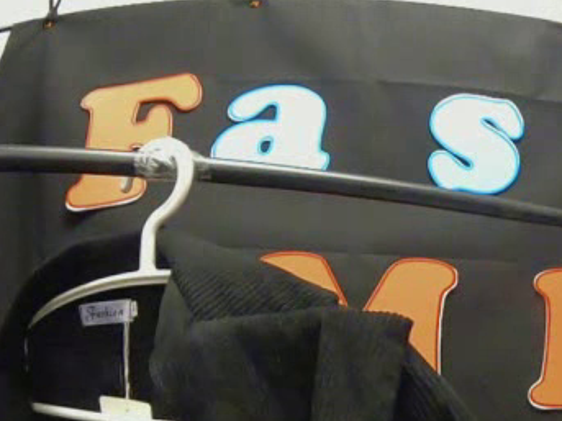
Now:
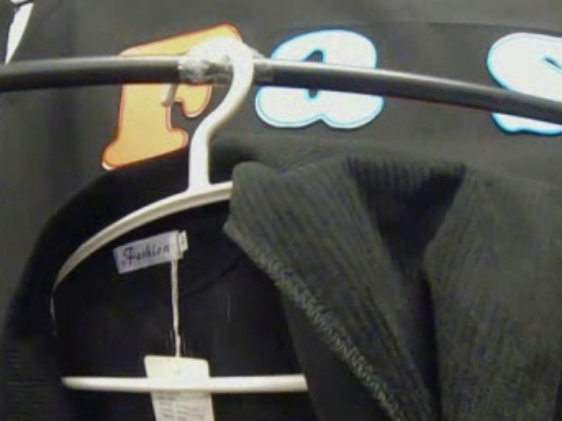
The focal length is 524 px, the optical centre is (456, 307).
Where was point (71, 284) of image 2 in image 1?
[41, 328]
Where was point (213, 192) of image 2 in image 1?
[158, 276]
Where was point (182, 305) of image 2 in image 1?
[132, 358]
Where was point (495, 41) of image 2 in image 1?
[438, 102]
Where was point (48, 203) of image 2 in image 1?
[14, 240]
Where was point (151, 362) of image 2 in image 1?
[105, 401]
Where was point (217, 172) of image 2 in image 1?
[161, 261]
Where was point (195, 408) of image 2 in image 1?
out of view
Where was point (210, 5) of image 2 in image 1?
[175, 52]
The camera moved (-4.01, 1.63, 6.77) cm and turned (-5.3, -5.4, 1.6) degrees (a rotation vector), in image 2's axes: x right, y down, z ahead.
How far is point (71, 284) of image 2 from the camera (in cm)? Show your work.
Match in image 1: (41, 328)
Lens distortion: too large to triangulate
Depth by eye ~ 25.7 cm
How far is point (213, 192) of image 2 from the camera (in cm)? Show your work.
Match in image 1: (158, 276)
Lens distortion: too large to triangulate
Depth by eye ~ 23.6 cm
